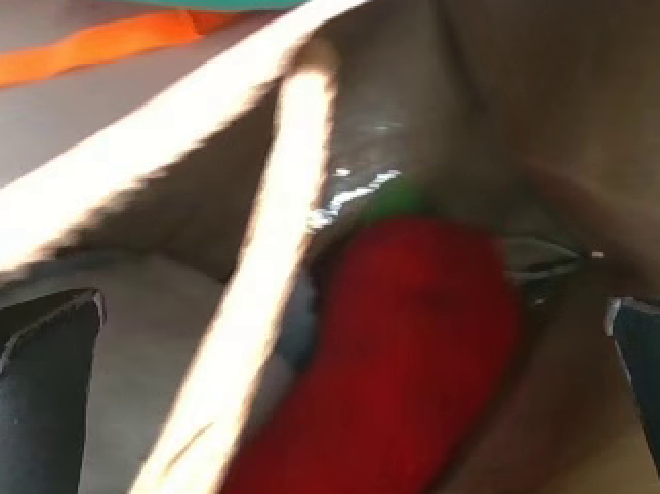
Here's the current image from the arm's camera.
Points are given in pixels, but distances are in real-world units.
The vector from the spot at (83, 363) to the spot at (513, 281) has a length of 13 centimeters.
The depth offset of the spot at (513, 281) relative to the spot at (31, 365) is 13 centimeters.
The distance between the lens and the spot at (83, 363) is 9 centimeters.
